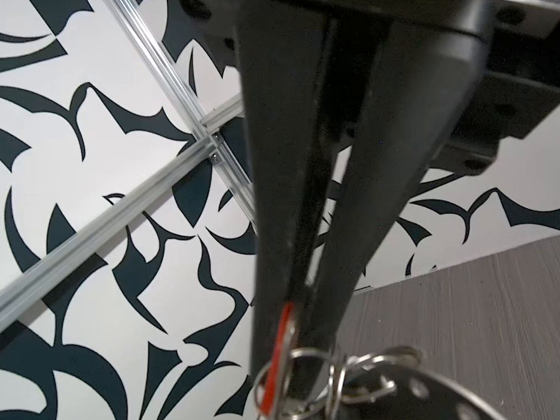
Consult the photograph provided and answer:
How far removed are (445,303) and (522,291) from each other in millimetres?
124

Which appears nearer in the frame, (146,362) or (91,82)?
(146,362)

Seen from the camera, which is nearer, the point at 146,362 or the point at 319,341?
the point at 319,341

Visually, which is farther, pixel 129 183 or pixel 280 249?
pixel 129 183

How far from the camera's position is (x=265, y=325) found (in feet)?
0.279

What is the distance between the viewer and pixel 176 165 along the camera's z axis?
2.307 ft

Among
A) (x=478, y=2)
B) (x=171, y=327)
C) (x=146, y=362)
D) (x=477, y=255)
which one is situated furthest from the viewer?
(x=477, y=255)

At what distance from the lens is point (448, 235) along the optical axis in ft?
2.412

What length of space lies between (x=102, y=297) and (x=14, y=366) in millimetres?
119

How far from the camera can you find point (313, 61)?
75 mm

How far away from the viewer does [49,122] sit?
1.888ft

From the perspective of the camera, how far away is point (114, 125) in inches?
25.98

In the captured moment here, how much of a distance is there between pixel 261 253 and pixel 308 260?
11 millimetres

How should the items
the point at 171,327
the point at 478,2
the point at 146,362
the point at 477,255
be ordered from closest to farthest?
the point at 478,2, the point at 146,362, the point at 171,327, the point at 477,255

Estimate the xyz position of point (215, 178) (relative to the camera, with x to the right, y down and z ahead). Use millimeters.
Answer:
(-127, -61, 809)

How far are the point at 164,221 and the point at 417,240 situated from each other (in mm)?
494

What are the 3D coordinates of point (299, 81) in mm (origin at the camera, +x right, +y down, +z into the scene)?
(4, -24, 76)

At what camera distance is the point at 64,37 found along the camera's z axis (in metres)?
0.634

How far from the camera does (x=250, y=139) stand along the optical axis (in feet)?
0.265

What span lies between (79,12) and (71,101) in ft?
0.538

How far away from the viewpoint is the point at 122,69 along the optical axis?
2.323 ft

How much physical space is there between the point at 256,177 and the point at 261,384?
0.146 ft

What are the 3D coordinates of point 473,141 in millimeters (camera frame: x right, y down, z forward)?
(60, -20, 110)
